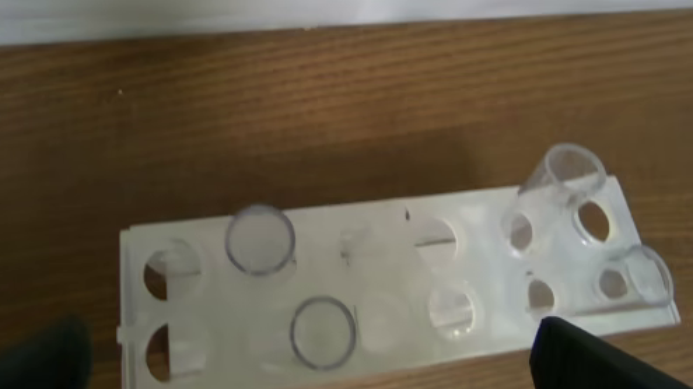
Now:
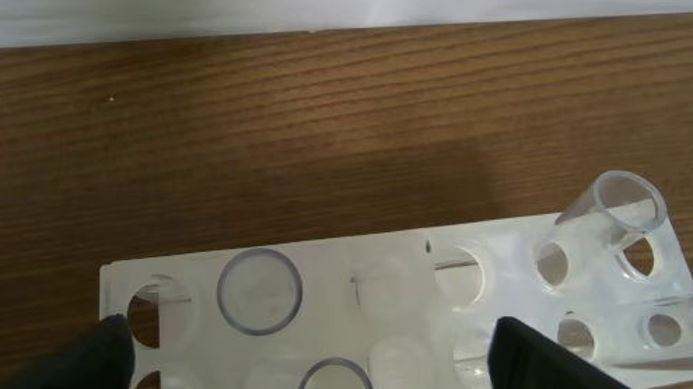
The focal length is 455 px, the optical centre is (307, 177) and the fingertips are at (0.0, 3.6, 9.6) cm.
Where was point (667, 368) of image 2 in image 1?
[612, 312]
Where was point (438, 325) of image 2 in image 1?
[416, 283]
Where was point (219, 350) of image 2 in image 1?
[224, 301]
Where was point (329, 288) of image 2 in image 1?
[321, 249]
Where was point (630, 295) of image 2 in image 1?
[584, 256]
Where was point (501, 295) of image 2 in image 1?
[472, 258]
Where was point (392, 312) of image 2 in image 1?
[376, 271]
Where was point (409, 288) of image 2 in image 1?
[391, 252]
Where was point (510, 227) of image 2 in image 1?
[479, 199]
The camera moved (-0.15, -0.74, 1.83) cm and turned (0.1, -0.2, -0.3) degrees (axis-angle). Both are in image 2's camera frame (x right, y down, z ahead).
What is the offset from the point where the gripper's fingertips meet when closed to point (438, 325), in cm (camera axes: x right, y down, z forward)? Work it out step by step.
Match in image 1: (416, 283)
Lens distortion: small
Without the rotation = (416, 283) rotated by (-0.1, 0.2, 0.3) degrees = (417, 285)
Parallax in y = 285 - 325 = -40 px
Pixels from centre = 285 - 177 = 108 px
Depth = (focal length * move down - pixels from centre * move ahead) / parallax = (455 * (-0.74) - 108 * 1.83) / (-40) = (-336.7 - 197.64) / (-40) = -534.34 / (-40) = 13.4 cm
Right of the camera = (x - centre x) * depth / focal length = (438 - 307) * 13.4 / 455 = 3.9 cm
Down from the camera = (y - centre y) * depth / focal length = (325 - 177) * 13.4 / 455 = 4.4 cm
Offset = (right, down, depth) - fingertips = (3.9, 4.4, 13.4) - (0.0, 3.6, 9.6) = (3.9, 0.8, 3.8) cm
Between the fingers? no
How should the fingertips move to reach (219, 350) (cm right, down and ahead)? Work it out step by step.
Match in image 1: (224, 301)
Lens distortion: small
Without the rotation = (224, 301) rotated by (-0.1, 0.2, 0.3) degrees = (225, 301)
Parallax in y = 301 - 350 = -49 px
Pixels from centre = 301 - 177 = 124 px
Depth = (focal length * move down - pixels from centre * move ahead) / parallax = (455 * (-0.74) - 124 * 1.83) / (-49) = (-336.7 - 226.92) / (-49) = -563.62 / (-49) = 11.5 cm
Right of the camera = (x - centre x) * depth / focal length = (219 - 307) * 11.5 / 455 = -2.2 cm
Down from the camera = (y - centre y) * depth / focal length = (350 - 177) * 11.5 / 455 = 4.4 cm
Offset = (right, down, depth) - fingertips = (-2.2, 4.4, 11.5) - (0.0, 3.6, 9.6) = (-2.2, 0.8, 1.9) cm
Between the fingers? maybe
